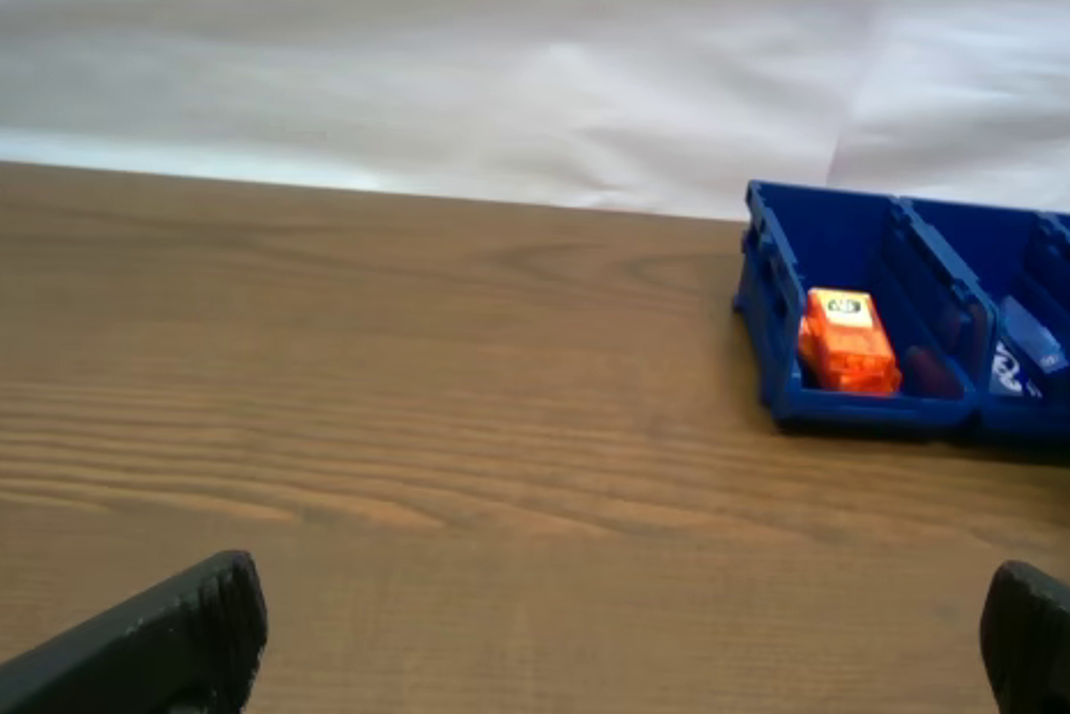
### What's the actual width across the orange candy? Roughly is fine. Answer in a sentence.
Side to side, the width of the orange candy is about 5cm.

### Tell me which of the white sheet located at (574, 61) and the orange candy is more distant from the lens. Answer in a sentence.
Between the orange candy and the white sheet, the one that lies farther from the camera is the white sheet.

